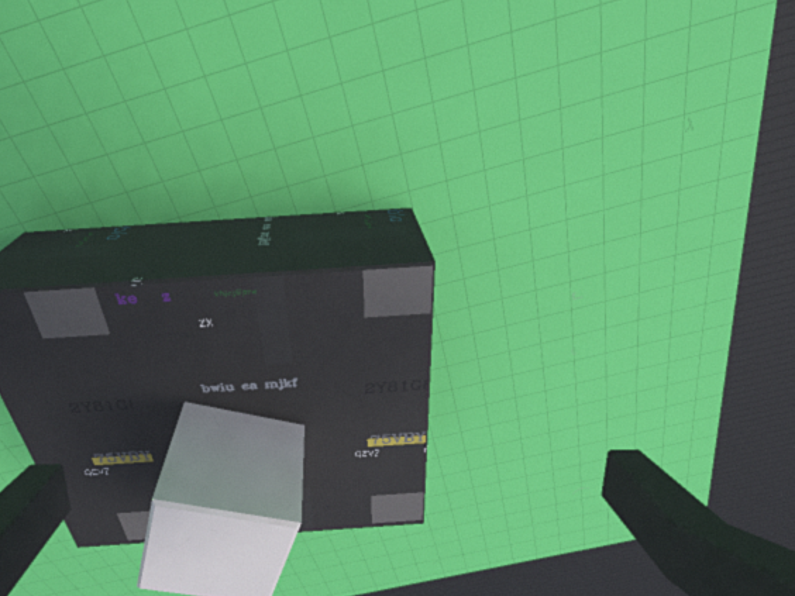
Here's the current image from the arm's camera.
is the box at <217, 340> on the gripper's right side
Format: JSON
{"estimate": false}
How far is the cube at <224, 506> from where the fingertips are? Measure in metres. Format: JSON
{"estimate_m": 0.033}
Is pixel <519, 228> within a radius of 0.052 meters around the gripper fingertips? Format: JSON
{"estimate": false}
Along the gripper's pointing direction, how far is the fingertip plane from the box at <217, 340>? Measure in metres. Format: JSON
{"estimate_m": 0.038}
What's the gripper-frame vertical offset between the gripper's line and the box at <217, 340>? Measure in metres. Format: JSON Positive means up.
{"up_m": 0.016}
